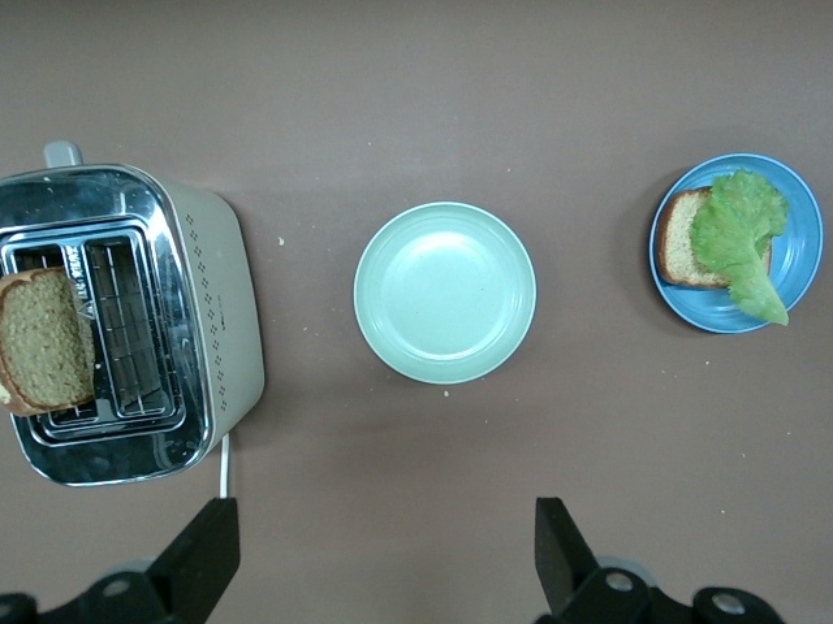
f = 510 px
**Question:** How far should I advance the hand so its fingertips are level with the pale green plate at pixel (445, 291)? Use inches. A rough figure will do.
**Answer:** 16 inches

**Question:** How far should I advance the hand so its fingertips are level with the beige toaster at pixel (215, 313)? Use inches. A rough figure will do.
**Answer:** 11 inches

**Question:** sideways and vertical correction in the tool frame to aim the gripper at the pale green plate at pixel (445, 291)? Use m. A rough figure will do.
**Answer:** 0.04 meters to the right, then 0.06 meters up

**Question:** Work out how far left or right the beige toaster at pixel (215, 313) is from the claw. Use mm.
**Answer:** 165 millimeters to the left

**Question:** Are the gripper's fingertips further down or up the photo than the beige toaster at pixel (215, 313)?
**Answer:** down

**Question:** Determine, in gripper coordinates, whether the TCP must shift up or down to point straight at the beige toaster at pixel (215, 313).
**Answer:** up

